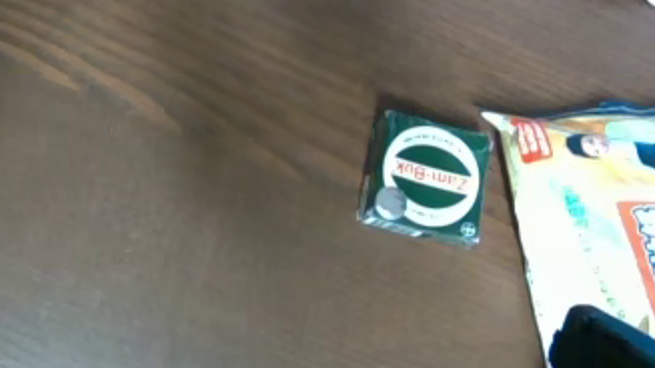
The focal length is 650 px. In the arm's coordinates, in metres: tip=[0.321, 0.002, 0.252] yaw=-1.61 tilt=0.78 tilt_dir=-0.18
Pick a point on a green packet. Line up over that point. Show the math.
Green packet: at (425, 157)
Spot straight below the gripper: (159, 330)
Gap right in the picture ≈ 0.141 m
Gap up in the picture ≈ 0.093 m
Picture right, in the arm's axes = (cos(yaw), sin(yaw)) = (cos(-1.61), sin(-1.61)) = (-0.039, -0.999)
Picture up, in the arm's axes = (-sin(yaw), cos(yaw)) = (0.999, -0.039)
Move = gap right * picture right + gap up * picture up = 0.141 * (-0.039, -0.999) + 0.093 * (0.999, -0.039) = (0.087, -0.144) m
Target = tip + move = (0.321, 0.002) + (0.087, -0.144) = (0.408, -0.142) m
Distance to move = sqrt(0.087^2 + (-0.144)^2) = 0.168 m
Lined up before moving (within 0.02 m)? 0.168 >= 0.02, so no
